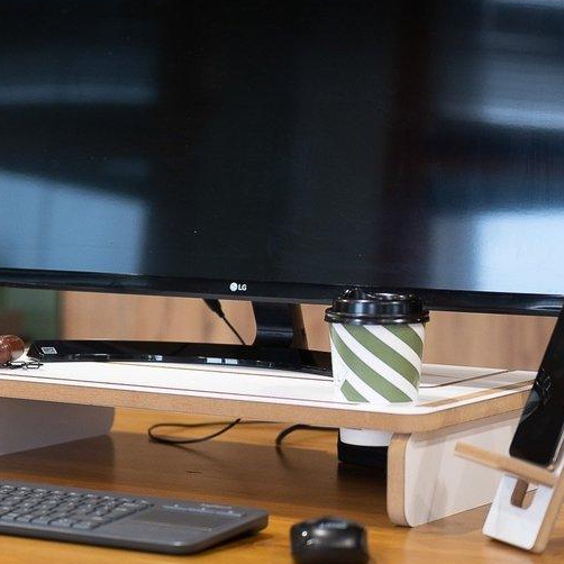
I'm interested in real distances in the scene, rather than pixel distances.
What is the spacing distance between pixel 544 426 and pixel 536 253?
0.19 metres

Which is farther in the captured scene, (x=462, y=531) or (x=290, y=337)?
(x=290, y=337)

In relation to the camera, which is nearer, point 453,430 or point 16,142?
point 453,430

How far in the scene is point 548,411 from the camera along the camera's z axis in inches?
50.2

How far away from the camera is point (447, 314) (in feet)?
8.10

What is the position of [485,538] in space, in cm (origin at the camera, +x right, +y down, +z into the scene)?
(16, 21, 126)

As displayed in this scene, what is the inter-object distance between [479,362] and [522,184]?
1047mm

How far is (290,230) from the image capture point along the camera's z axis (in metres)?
1.49

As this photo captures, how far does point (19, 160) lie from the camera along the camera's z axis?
5.24 feet

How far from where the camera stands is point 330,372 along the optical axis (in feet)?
4.91

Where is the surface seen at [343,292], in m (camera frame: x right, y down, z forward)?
(0.06, 0.01, 1.45)

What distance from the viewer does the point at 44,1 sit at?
1.59 m

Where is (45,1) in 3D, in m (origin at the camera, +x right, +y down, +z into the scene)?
(-0.25, -0.29, 1.59)

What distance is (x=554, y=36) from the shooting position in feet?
4.55

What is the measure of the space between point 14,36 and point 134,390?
437 mm

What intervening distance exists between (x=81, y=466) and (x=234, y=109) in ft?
1.26

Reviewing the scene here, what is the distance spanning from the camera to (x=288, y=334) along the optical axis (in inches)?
62.0

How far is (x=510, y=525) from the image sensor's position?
1237 millimetres

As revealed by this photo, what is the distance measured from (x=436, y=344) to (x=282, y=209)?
978mm

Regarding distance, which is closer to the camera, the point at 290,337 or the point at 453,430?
the point at 453,430

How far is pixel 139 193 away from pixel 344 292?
24cm
